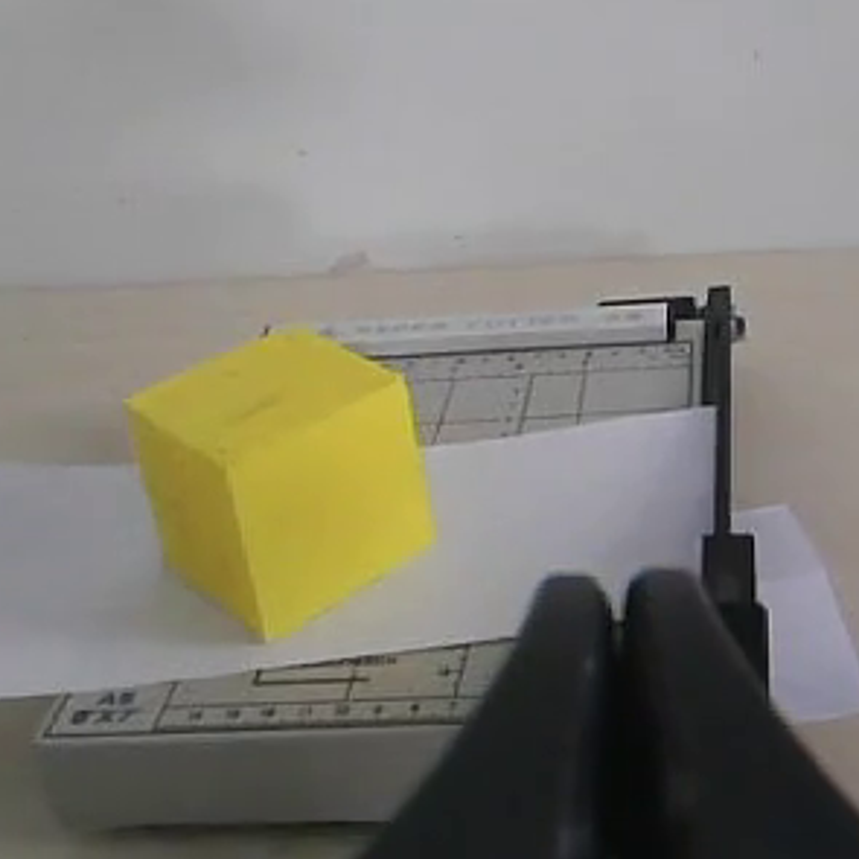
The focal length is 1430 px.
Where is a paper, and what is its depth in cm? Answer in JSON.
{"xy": [24, 583], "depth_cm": 45.3}
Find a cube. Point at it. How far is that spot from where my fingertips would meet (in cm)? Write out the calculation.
Where the fingertips would meet: at (617, 669), depth ~ 12.0 cm
Cube: at (283, 470), depth ~ 40.2 cm
Ahead = object depth - fingertip depth = 40.2 - 12.0 = 28.2 cm
Right of the fingertips ~ -9.5 cm
Down from the fingertips ~ 1.9 cm
Distance = sqrt(ahead**2 + right**2 + down**2) = sqrt(28.2**2 + (-9.5)**2 + 1.9**2) = 29.8 cm
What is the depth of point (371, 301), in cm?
69.0
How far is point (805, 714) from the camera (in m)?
0.42
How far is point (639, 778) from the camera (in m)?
0.09
